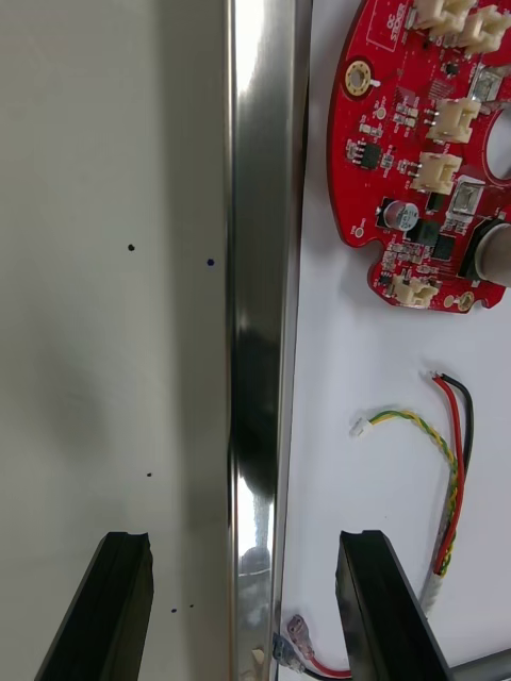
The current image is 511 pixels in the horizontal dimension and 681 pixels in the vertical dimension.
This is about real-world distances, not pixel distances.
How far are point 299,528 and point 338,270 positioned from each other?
0.089 meters

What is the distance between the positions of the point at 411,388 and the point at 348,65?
0.301 feet

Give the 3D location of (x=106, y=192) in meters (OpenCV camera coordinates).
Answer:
(-0.030, -0.032, 0.090)

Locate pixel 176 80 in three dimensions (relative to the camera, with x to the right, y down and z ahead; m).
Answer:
(-0.014, -0.053, 0.085)

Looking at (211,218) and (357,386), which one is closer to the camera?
(211,218)

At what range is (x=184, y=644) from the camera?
151mm

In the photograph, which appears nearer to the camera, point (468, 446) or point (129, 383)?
point (129, 383)

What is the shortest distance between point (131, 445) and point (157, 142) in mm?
76

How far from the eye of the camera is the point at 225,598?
0.147m

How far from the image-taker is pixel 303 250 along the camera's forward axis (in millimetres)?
106

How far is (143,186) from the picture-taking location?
91 mm

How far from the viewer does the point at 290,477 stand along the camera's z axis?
13.3cm

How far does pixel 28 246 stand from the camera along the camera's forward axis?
90mm

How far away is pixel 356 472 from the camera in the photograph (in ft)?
0.461

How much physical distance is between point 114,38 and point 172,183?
28 mm

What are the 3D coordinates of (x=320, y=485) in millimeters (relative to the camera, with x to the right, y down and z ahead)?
(25, 48, 138)

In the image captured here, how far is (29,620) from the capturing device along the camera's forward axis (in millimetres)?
129

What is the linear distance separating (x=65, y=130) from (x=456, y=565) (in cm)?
20.8

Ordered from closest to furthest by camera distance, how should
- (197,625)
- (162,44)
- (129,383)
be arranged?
1. (162,44)
2. (129,383)
3. (197,625)

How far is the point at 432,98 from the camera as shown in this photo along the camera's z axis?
9.2 centimetres

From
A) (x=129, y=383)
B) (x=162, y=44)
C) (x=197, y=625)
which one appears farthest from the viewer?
(x=197, y=625)

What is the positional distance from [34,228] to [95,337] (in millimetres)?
28

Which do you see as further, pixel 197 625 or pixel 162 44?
pixel 197 625
